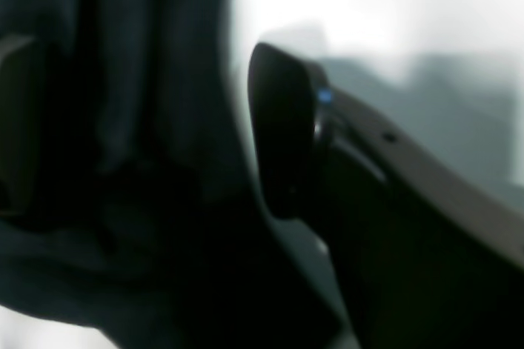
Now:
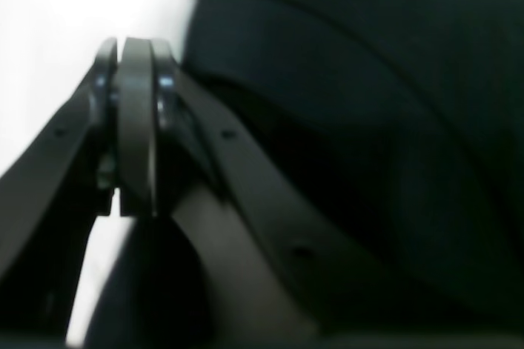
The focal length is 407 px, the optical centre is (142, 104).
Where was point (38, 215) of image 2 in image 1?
on the gripper
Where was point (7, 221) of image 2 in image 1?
on the gripper
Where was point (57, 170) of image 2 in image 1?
on the gripper
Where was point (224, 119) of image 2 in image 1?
on the gripper
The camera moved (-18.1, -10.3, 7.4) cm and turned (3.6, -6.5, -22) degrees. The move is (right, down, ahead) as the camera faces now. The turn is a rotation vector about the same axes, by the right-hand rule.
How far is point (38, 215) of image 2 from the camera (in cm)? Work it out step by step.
Match in image 1: it moves with the camera, so can't triangulate
Estimated depth ≈ 6.4 cm
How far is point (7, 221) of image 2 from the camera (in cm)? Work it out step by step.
Match in image 1: it moves with the camera, so can't triangulate
Estimated depth ≈ 6.3 cm
